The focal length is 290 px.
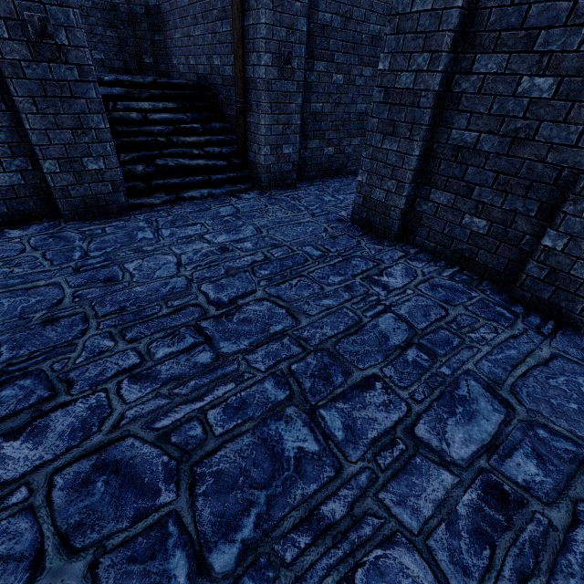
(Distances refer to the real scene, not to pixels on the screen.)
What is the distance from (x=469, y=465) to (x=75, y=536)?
242 centimetres

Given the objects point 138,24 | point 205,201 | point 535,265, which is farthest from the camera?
point 138,24

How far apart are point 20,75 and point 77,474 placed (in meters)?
4.72

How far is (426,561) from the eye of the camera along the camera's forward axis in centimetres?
157

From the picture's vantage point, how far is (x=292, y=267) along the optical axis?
397 centimetres

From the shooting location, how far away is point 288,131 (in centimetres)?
622

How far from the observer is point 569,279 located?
10.3 feet

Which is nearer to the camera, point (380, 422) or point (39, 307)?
point (380, 422)

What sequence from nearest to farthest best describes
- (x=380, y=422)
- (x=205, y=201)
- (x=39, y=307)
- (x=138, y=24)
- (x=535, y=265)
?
(x=380, y=422), (x=39, y=307), (x=535, y=265), (x=205, y=201), (x=138, y=24)

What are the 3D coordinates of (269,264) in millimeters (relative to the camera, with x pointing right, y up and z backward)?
(-307, 382, -4008)

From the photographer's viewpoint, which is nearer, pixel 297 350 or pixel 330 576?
pixel 330 576

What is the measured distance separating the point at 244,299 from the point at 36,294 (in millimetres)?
2255

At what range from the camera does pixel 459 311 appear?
339 cm

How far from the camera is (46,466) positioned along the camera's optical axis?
1.83 metres

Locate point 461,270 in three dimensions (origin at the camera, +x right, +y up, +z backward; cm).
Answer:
(243, 31, -418)

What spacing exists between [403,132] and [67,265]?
4.81m

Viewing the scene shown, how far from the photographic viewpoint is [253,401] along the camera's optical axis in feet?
7.52

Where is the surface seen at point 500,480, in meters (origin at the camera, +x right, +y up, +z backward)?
(1.38, -1.24, -1.93)

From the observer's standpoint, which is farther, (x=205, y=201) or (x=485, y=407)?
(x=205, y=201)

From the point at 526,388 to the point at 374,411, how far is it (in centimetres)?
144

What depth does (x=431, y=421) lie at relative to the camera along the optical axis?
2.24 meters

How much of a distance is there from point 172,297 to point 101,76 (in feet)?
21.1

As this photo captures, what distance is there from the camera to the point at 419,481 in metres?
1.89
